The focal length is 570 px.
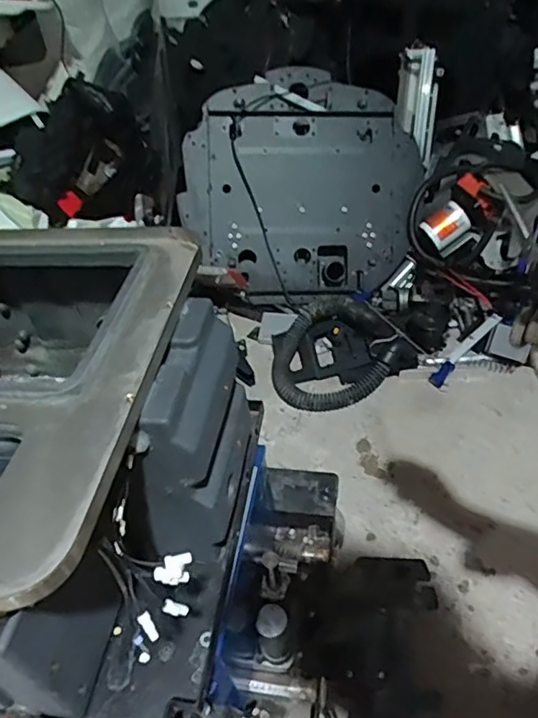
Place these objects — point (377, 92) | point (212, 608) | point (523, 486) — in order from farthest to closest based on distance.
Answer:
1. point (377, 92)
2. point (523, 486)
3. point (212, 608)

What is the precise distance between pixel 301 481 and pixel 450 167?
77.4cm

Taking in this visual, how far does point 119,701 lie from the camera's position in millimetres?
482

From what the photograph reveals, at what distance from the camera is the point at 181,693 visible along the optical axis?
484 mm

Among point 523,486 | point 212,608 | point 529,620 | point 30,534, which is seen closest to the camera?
point 30,534

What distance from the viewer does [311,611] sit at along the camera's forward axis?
69.9 cm

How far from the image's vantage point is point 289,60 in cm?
118.2

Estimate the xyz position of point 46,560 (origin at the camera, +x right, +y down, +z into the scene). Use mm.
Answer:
(-132, 119, 335)

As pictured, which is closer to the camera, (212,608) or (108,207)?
(212,608)

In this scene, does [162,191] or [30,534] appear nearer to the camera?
[30,534]

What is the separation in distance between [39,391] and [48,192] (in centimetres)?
117.2

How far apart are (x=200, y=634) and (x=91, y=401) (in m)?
0.246

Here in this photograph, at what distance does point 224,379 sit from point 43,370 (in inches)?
14.13

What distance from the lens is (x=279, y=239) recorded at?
1246 millimetres

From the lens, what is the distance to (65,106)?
1.371m

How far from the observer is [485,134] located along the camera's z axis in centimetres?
119.6

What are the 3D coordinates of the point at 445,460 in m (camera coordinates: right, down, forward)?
(0.323, 0.186, 1.033)

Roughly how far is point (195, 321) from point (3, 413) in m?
0.166

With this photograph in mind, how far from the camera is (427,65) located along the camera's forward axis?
111.9 centimetres

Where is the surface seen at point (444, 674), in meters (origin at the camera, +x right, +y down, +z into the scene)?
(0.248, 0.447, 0.802)

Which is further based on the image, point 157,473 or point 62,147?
point 62,147

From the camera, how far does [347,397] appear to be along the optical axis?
1.139 m

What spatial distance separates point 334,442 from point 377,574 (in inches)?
12.88
